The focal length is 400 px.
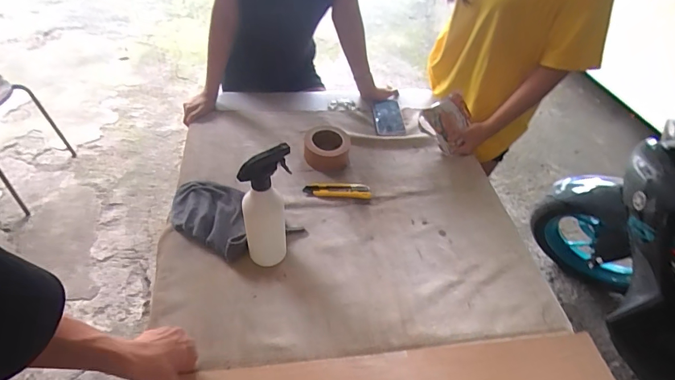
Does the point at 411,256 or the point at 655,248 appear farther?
the point at 655,248

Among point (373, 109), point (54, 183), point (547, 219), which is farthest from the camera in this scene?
point (54, 183)

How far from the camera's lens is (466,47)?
99.4 centimetres

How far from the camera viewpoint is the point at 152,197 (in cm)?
189.0

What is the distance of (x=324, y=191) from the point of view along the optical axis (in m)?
0.878

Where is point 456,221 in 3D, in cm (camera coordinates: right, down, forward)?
(24.9, 6.6, 84.3)

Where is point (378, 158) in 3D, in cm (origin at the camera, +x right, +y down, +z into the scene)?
(9.9, -7.5, 97.5)

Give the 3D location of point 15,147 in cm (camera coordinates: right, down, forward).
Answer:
(-169.7, -22.3, 211.3)

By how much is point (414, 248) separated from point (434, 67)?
1.922 ft

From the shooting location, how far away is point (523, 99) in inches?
36.23

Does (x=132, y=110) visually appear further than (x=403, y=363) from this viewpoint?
Yes

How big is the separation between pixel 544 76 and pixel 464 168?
0.265 m

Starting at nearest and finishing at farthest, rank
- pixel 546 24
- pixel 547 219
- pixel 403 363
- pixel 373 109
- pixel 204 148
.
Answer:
pixel 403 363, pixel 546 24, pixel 204 148, pixel 373 109, pixel 547 219

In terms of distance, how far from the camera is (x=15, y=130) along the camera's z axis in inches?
84.96

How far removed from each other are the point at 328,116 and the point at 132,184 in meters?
1.269

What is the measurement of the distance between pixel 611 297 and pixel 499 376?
1332mm

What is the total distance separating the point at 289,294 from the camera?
0.704m

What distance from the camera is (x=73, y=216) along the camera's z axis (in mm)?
1793

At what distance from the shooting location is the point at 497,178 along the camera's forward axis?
6.968 feet

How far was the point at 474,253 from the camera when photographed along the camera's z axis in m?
0.784

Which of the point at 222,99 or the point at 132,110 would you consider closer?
the point at 222,99

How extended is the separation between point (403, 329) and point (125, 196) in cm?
163.9

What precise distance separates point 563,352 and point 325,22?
93.92 inches
